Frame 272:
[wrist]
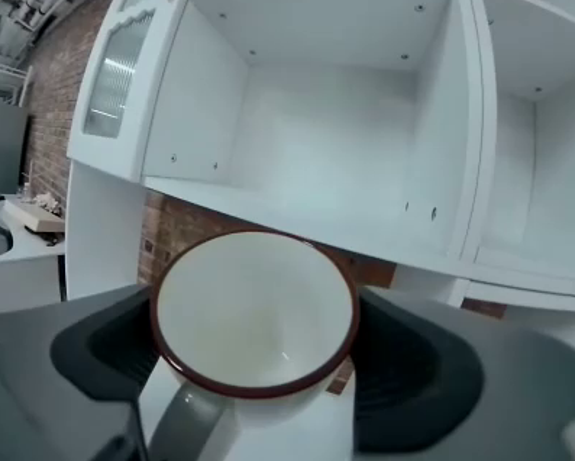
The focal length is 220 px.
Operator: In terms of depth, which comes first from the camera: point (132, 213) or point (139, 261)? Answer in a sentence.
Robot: Point (132, 213) is closer.
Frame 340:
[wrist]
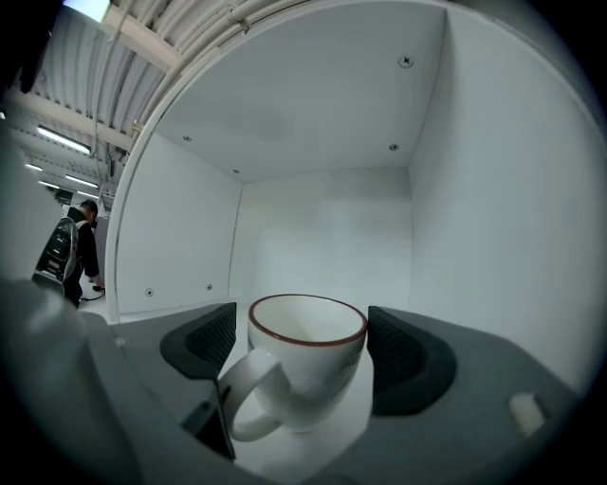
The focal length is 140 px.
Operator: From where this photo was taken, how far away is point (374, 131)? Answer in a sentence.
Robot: Its depth is about 16.7 centimetres.
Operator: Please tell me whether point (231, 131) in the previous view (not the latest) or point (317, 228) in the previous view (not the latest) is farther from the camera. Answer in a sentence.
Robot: Point (231, 131) in the previous view (not the latest) is farther.
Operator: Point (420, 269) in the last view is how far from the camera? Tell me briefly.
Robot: Around 17.6 centimetres.
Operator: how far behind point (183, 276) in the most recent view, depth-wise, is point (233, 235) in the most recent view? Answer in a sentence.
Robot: Point (233, 235) in the most recent view is 11.6 centimetres farther back.
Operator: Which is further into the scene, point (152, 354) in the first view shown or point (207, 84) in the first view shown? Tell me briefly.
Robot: point (207, 84) in the first view shown
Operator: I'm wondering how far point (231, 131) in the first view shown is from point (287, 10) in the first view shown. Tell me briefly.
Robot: Approximately 27.5 centimetres.
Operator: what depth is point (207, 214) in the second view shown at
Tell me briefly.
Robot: Depth: 26.4 centimetres.
